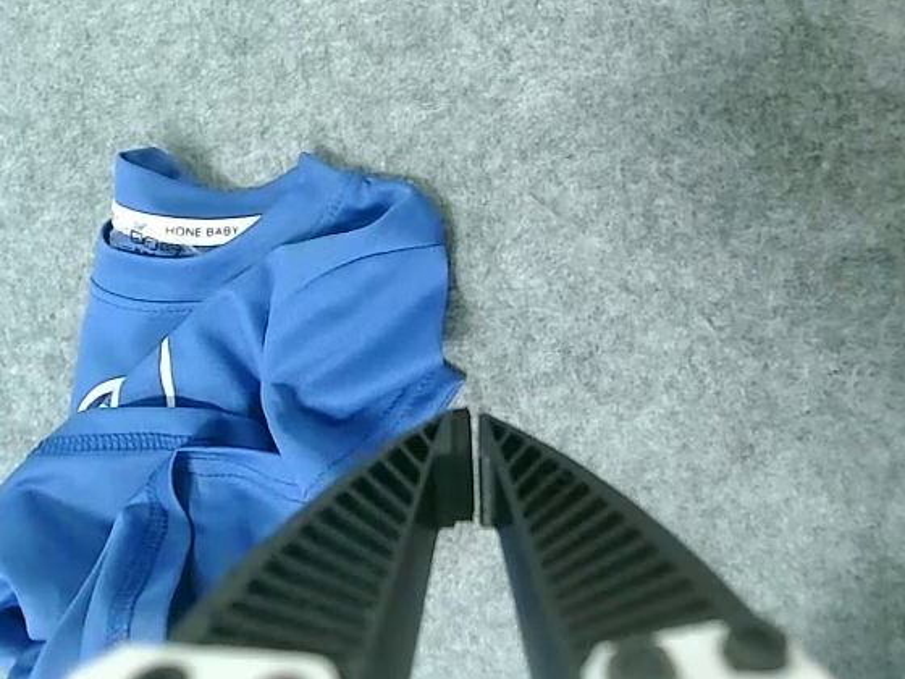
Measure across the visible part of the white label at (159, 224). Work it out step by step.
Physical size ~ 5.0 cm
Edge pixels: (112, 220), (242, 232)
Size in the image = sqrt((242 - 112)**2 + (232 - 220)**2) = 131 px
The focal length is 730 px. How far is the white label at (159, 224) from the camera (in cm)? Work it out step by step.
Depth = focal length * physical size / size in the image = 730 * 5.0 / 131 = 27.9 cm
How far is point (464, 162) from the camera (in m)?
0.278
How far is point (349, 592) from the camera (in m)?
0.088
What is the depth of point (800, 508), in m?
0.252
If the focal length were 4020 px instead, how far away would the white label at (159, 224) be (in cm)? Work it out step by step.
Depth = focal length * physical size / size in the image = 4020 * 5.0 / 131 = 153.4 cm
